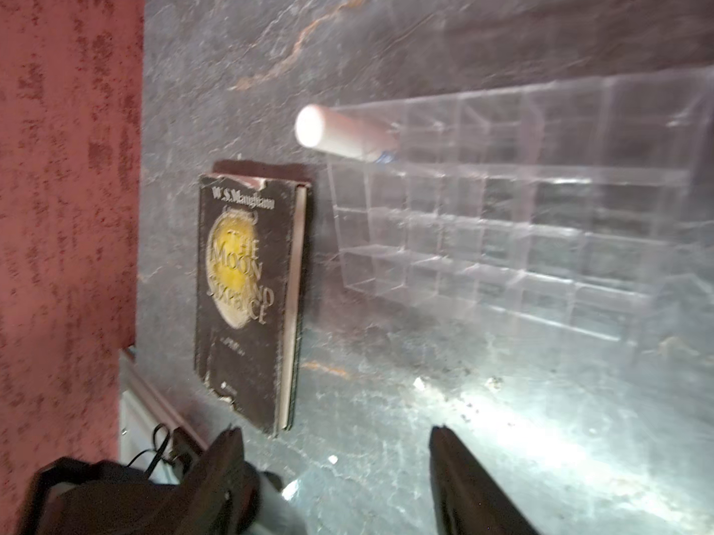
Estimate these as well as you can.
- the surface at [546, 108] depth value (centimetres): 18.4
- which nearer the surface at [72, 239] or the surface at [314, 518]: surface at [314, 518]
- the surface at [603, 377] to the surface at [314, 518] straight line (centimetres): 26.8
